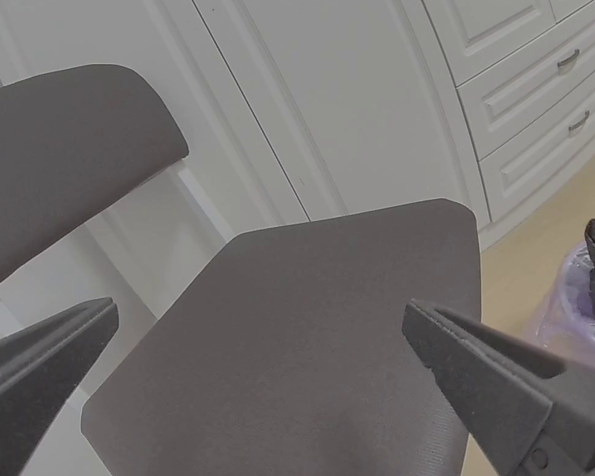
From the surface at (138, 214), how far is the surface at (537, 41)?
roughly 0.976 m
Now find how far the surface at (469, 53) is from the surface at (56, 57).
roughly 0.815 m
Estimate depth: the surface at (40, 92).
roughly 0.298 m
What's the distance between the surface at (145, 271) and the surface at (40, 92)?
roughly 0.404 m
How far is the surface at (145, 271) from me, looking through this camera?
roughly 0.615 m
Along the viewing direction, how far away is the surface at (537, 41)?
roughly 0.569 m
